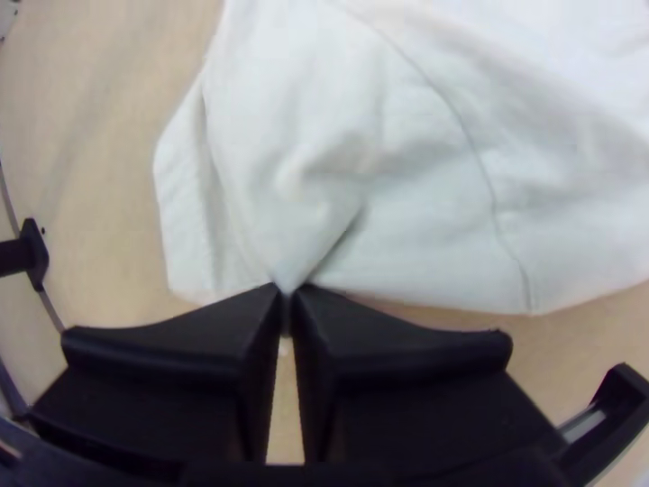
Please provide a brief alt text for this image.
Black gripper jaws meet at a fold of pale fabric on a tan surface.
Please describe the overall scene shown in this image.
A pale, whitish piece of fabric with a visible seam lies on a light tan surface. The black jaws of a gripper extend from the bottom of the view and meet at a fold of the fabric. Other dark parts and a thin cable-like line are visible near the edges.
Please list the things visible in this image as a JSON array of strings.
["pale fabric with a seam", "black gripper jaws", "light tan surface", "dark part at the left edge", "dark part at the lower right"]
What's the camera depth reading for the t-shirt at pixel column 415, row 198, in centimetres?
10.1 cm
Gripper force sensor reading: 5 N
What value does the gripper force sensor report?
5 N
